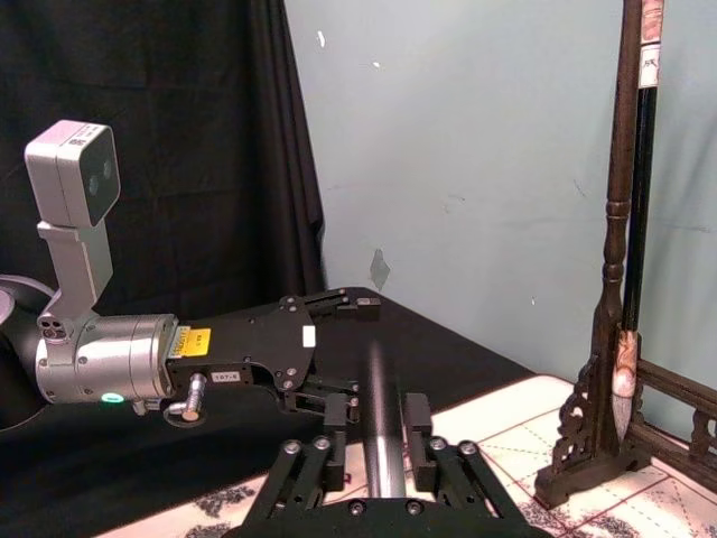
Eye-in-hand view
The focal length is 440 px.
Pixel 52,157 — depth?
[a] 41.8 cm
[b] 89.1 cm
[c] 19.6 cm
[c]
Please compare pixel 660,350 and pixel 531,349 and say which is nearer to the camera.
[a] pixel 660,350
[b] pixel 531,349
[a]
How much distance separates the camera from pixel 356,242?
[a] 254.8 cm
[b] 48.5 cm
[c] 146.5 cm
[d] 84.3 cm
[d]
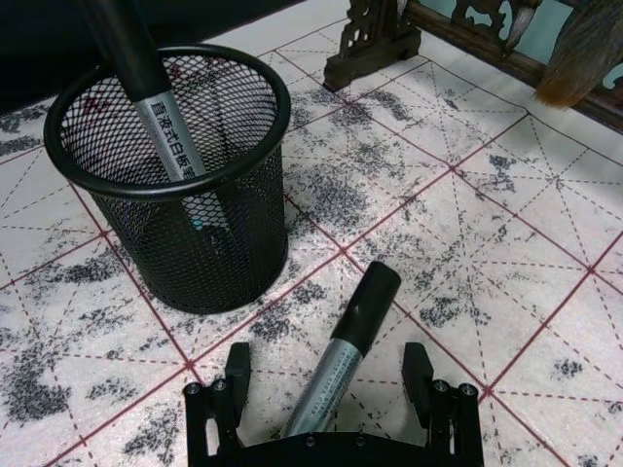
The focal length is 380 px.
Pixel 82,124 — depth?
[a] 15.4 cm
[b] 31.0 cm
[a]
Please compare pixel 148,199 and pixel 310,361 and say which is nearer to the camera.
[a] pixel 148,199
[b] pixel 310,361
[a]
How much distance separates the camera from pixel 584,447?
[a] 35.9 cm
[b] 3.5 cm
[c] 16.6 cm
[d] 7.6 cm
[c]
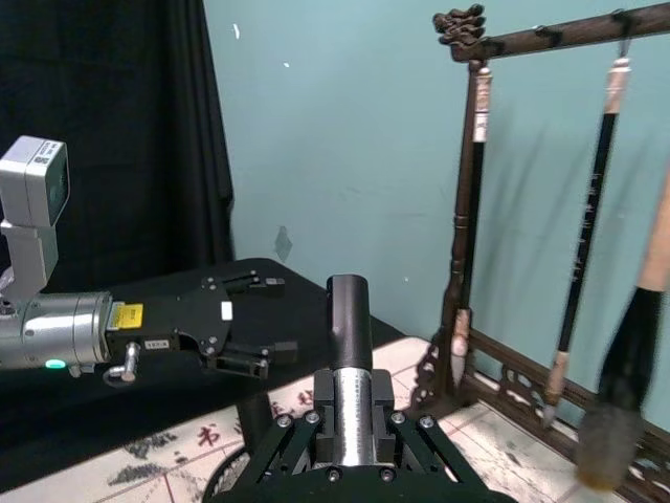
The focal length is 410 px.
The marker at 348,315 — depth?
[a] 16.9 cm
[b] 8.9 cm
[a]
Please compare pixel 355,99 and pixel 224,230 and say which is nearer to the camera.
[a] pixel 355,99
[b] pixel 224,230
[a]
How much distance separates the camera from pixel 383,82?
[a] 53.4 cm
[b] 37.1 cm
[a]
